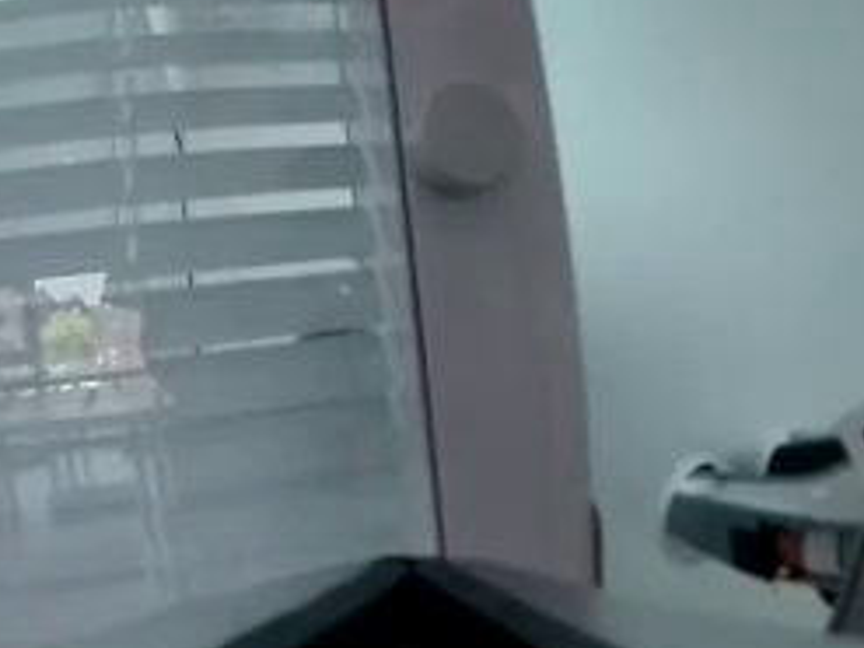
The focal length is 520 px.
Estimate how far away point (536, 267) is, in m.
0.151
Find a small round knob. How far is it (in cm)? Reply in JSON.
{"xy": [466, 138], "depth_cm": 13.8}
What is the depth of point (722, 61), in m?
0.292
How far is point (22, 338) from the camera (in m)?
0.131
